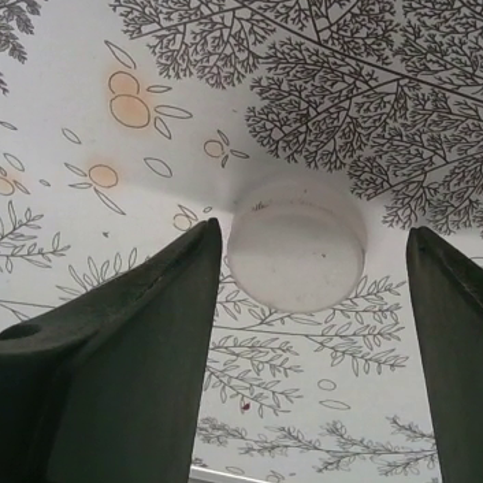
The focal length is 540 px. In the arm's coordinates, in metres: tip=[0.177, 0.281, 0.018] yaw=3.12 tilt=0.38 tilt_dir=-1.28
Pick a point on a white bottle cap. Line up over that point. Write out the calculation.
White bottle cap: pixel (294, 244)
Going straight down, the gripper lands at: (313, 238)
Offset right in the image ≈ -0.003 m
Offset up in the image ≈ 0.004 m
Image right, in the arm's axes = (cos(yaw), sin(yaw)) = (cos(3.12), sin(3.12)) = (-1.000, 0.022)
Image up, in the arm's axes = (-sin(yaw), cos(yaw)) = (-0.022, -1.000)
Move = offset right × image right + offset up × image up = -0.003 × (-1.000, 0.022) + 0.004 × (-0.022, -1.000) = (0.003, -0.004) m
Target = tip + move = (0.177, 0.281) + (0.003, -0.004) = (0.180, 0.277) m
Distance to move = √(0.003² + (-0.004)²) = 0.005 m
Lined up already (within 0.02 m)? 0.005 < 0.02, so yes
